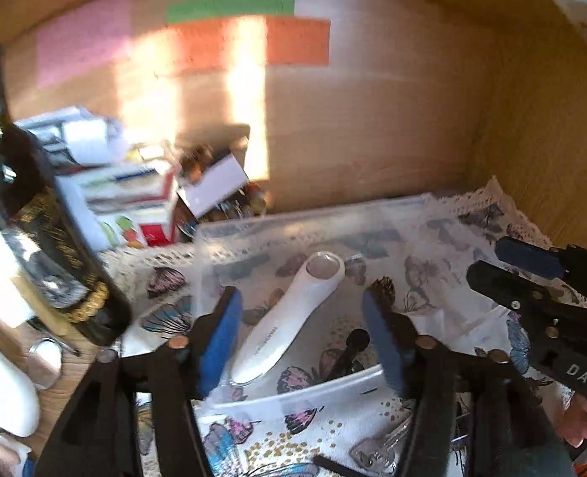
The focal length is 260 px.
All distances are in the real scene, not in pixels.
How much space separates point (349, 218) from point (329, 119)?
135 mm

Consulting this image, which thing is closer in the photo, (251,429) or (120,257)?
(251,429)

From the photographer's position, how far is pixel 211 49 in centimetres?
21.9

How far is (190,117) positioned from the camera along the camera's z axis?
265 mm

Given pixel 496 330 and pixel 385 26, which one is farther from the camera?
pixel 385 26

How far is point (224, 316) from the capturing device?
0.097 meters

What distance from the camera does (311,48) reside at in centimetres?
24.4

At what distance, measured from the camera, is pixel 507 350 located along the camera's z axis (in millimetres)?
182

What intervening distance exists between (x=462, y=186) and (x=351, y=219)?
0.296 metres

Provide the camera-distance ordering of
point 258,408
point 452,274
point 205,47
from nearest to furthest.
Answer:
point 258,408 → point 205,47 → point 452,274

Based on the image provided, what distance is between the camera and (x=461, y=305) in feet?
0.764

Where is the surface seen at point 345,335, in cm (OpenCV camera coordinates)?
(4.5, 8.7, 21.6)

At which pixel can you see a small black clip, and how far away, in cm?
(352, 352), 19.6 cm

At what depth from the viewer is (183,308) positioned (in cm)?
22.6

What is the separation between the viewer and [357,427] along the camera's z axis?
0.500 feet

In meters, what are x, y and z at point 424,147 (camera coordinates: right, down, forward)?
(0.219, -0.150, 0.374)

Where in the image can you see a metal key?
(377, 451)

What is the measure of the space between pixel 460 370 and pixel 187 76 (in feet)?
1.084

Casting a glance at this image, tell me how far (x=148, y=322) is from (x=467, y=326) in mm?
315
